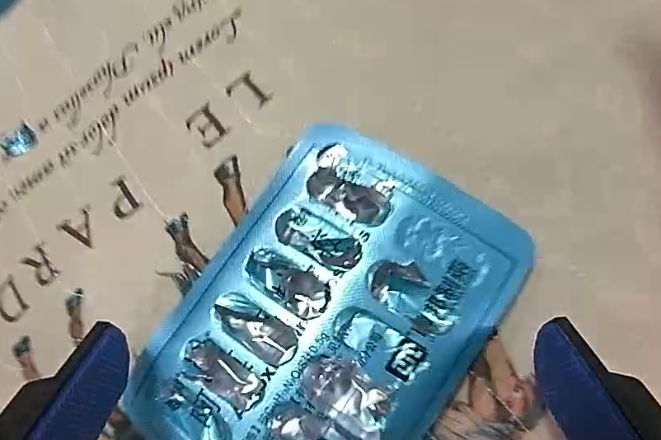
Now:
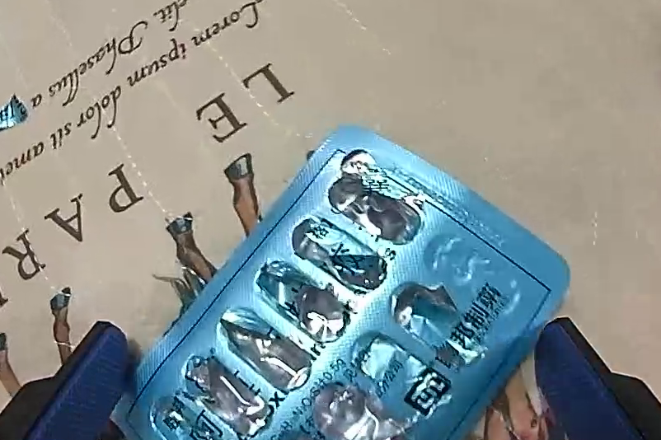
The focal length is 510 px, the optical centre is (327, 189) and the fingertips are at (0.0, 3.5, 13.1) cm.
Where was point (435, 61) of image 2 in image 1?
[403, 56]
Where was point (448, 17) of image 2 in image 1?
[414, 13]
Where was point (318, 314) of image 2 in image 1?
[303, 295]
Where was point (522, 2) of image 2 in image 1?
out of view
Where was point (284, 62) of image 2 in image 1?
[263, 69]
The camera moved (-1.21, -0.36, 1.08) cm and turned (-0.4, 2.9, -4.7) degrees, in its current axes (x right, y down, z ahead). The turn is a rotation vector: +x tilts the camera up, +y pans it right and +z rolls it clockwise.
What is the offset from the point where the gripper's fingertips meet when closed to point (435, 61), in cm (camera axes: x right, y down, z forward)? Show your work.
Same point in image 1: (403, 56)
Lens distortion: small
Without the rotation = (403, 56) rotated by (0.4, -2.9, 4.7) degrees = (388, 59)
Disparity in x = 388 − 435 = -47 px
Pixels from centre = 388 − 327 = 61 px
Depth = (focal length × move right − pixels from centre × move ahead) / disparity = (510 × (-1.21) − 61 × 1.08) / (-47) = (-617.1 − 65.88) / (-47) = -682.98 / (-47) = 14.5 cm
Right of the camera ≈ 3.2 cm
Down from the camera ≈ -3.8 cm
From the fingertips = (right, down, depth) − fingertips = (3.2, -3.8, 14.5) − (0.0, 3.5, 13.1) = (3.2, -7.3, 1.4) cm
Between the fingers? no
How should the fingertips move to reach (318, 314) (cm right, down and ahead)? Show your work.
Same point in image 1: (303, 295)
Lens distortion: small
Without the rotation = (303, 295) rotated by (0.4, -2.9, 4.7) degrees = (269, 288)
Disparity in x = 269 − 318 = -49 px
Pixels from centre = 269 − 327 = -58 px
Depth = (focal length × move right − pixels from centre × move ahead) / disparity = (510 × (-1.21) − (-58) × 1.08) / (-49) = (-617.1 − (-62.64)) / (-49) = -554.46 / (-49) = 11.3 cm
Right of the camera = (x − centre x) × depth / focal length = (318 − 327) × 11.3 / 510 = -0.2 cm
Down from the camera = (y − centre y) × depth / focal length = (314 − 189) × 11.3 / 510 = 2.8 cm
From the fingertips = (right, down, depth) − fingertips = (-0.2, 2.8, 11.3) − (0.0, 3.5, 13.1) = (-0.2, -0.7, -1.8) cm
Between the fingers? maybe
